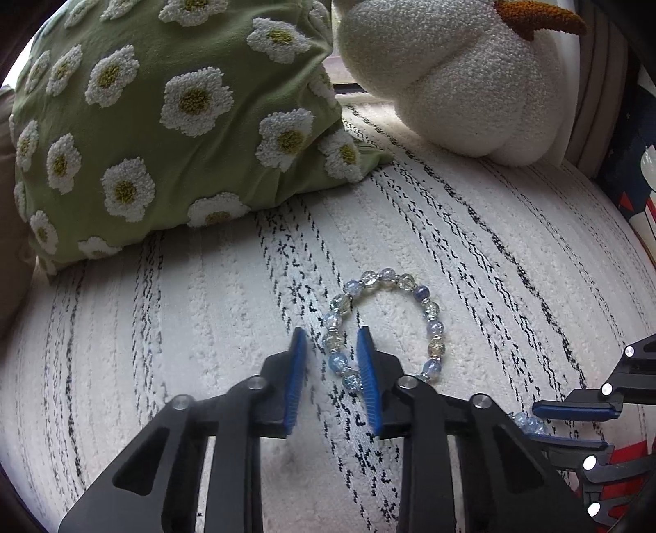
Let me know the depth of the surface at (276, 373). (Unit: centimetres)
Roughly 8.7 cm.
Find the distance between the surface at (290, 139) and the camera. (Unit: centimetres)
It's roughly 14.6 cm from the lens.
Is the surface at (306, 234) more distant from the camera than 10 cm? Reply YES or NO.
YES.
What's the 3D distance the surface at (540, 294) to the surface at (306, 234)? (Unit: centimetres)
I get 18.4 cm.
